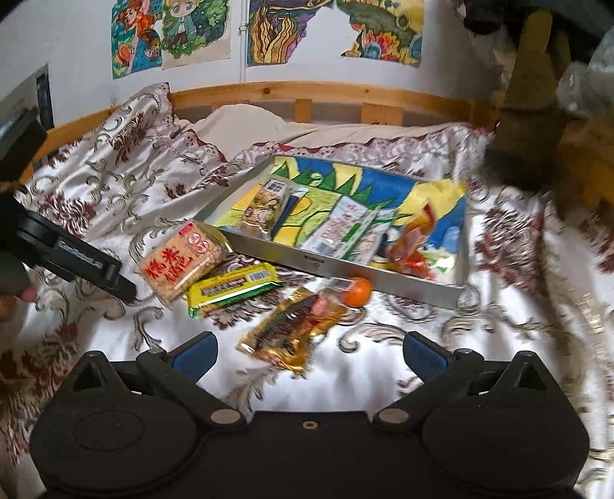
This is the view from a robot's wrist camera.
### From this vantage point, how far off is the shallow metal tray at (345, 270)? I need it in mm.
311 mm

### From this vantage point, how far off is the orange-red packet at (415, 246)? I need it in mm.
280 mm

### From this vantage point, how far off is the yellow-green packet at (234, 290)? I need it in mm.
302 mm

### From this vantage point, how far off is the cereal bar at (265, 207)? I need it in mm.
375 mm

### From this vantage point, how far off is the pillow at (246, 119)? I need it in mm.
697 mm

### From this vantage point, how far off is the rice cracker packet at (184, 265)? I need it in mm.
317 mm

